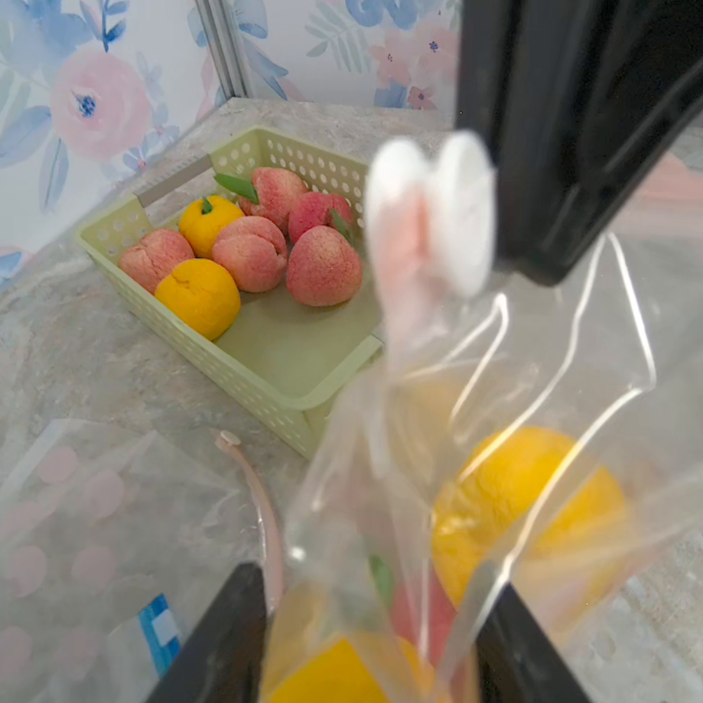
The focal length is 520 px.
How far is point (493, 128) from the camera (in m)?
0.066
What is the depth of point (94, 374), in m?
0.433
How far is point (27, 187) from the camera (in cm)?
57.4
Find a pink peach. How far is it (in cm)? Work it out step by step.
Location: (327, 275)
Edge pixels: (324, 226), (324, 306)
Apparent size = 306 − 226 = 80 px
Actual size ≈ 6.2 cm
Distance = focal length × actual size ÷ apparent size = 520 × 6.2 ÷ 80 = 40.3 cm
